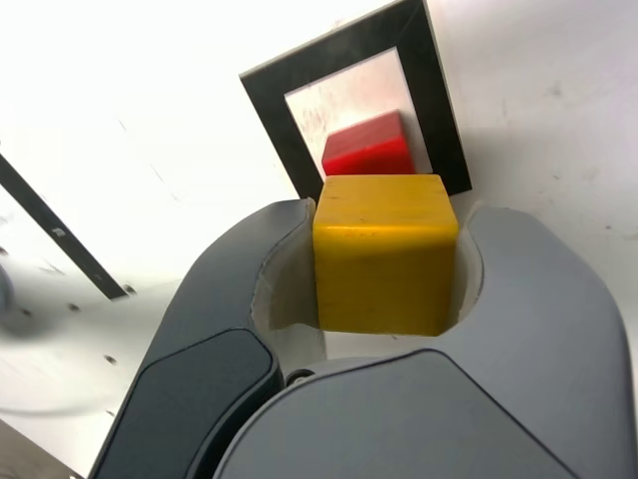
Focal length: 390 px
Checking: how far is pixel (592, 260) from my camera right now, in inches?
9.6
Depth check: is pixel (437, 43) in front of pixel (456, 187) from the camera's point of view? Write 1 for yes and 0 for no.
1
Who is nearer to the camera, pixel (623, 108) or pixel (96, 329)?
pixel (623, 108)
What distance separates pixel (389, 213) from the camera, in inches?
4.4
Depth of pixel (461, 24) from the viewer, in inches?
7.1
